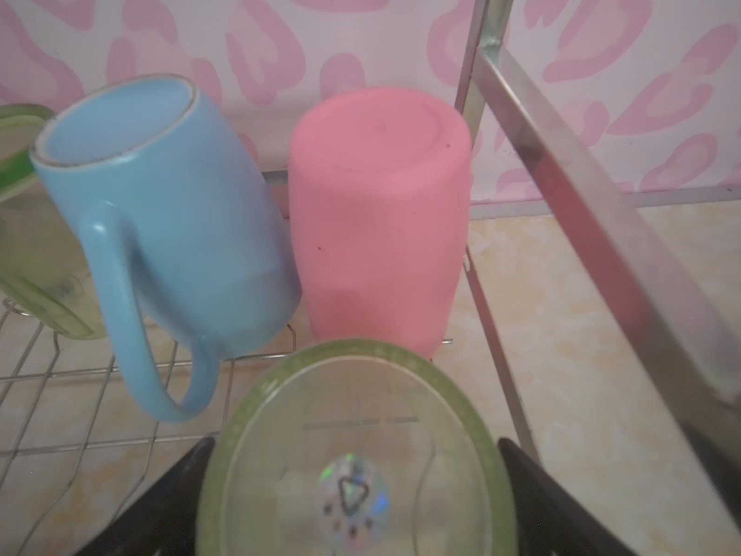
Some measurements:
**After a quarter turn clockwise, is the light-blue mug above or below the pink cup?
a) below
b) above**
b)

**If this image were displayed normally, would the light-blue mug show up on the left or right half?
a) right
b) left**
b)

